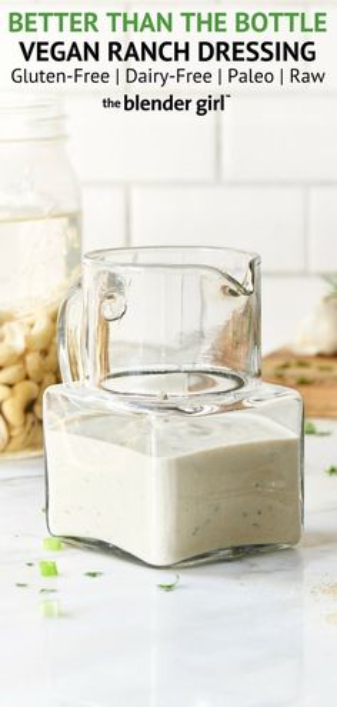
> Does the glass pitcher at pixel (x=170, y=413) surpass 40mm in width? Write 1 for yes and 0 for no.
1
